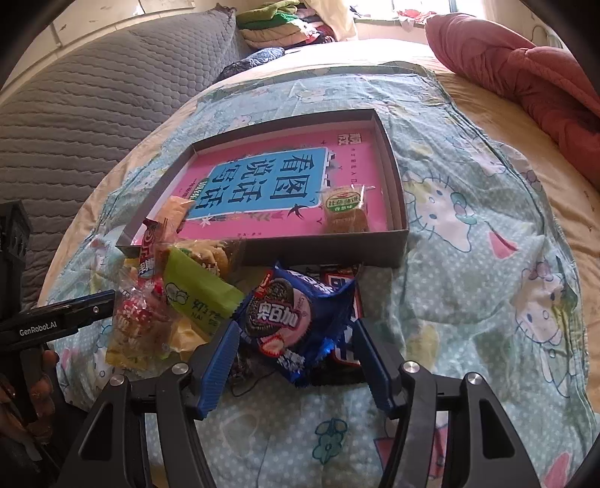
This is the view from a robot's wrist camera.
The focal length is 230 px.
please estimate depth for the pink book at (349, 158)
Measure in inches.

9

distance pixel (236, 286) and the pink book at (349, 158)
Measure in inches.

7

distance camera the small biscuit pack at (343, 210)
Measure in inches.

6

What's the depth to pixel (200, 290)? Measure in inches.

5

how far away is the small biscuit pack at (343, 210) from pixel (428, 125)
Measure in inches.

10

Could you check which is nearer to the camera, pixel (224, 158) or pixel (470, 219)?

pixel (470, 219)

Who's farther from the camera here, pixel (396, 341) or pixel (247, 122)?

pixel (247, 122)

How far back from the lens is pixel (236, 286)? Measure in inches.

7

